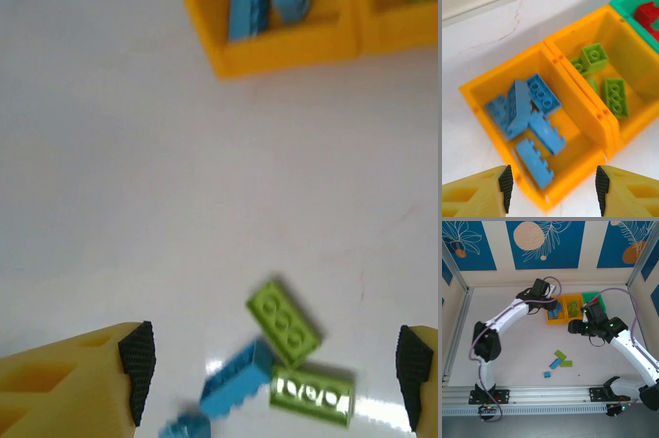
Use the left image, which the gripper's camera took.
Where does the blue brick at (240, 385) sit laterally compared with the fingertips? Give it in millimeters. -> That's 26 mm left.
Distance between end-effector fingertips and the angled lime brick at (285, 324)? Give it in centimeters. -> It measures 21.8 cm.
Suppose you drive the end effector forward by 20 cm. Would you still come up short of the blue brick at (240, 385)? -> No.
